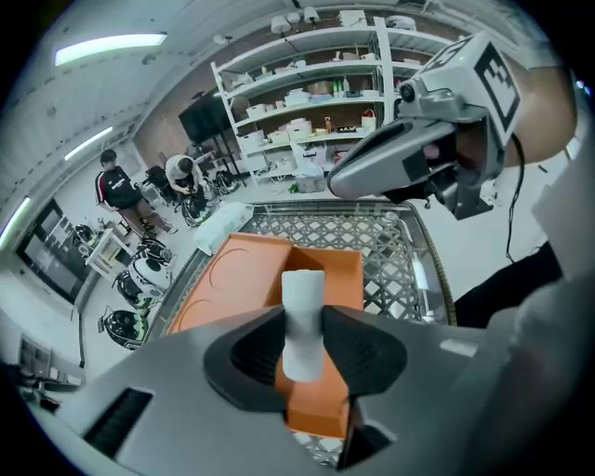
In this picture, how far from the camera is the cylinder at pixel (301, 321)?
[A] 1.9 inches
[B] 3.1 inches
B
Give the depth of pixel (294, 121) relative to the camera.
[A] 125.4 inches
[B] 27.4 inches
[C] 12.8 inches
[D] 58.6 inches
D
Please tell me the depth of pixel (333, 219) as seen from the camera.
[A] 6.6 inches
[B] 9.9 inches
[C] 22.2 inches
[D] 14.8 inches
D
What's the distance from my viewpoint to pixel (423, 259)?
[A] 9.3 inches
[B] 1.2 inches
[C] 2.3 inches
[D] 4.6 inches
A
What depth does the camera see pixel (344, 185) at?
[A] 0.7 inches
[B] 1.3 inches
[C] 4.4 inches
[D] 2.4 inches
C
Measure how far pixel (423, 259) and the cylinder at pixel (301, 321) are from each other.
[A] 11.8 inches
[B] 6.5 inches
A
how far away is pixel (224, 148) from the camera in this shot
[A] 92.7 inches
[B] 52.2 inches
A
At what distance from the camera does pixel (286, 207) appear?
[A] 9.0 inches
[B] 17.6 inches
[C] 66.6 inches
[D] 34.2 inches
B
